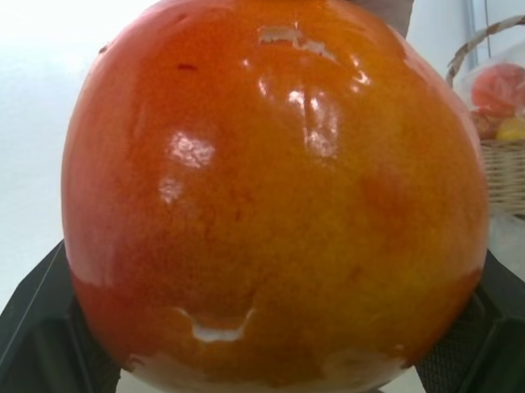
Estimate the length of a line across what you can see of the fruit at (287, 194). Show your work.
True size: about 6.7 cm
Edge pixels: (62, 194), (485, 194)
Apparent size = 485 - 62 = 423 px
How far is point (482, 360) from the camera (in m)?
0.062
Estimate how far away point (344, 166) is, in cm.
5.3
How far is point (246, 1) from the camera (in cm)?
6.0
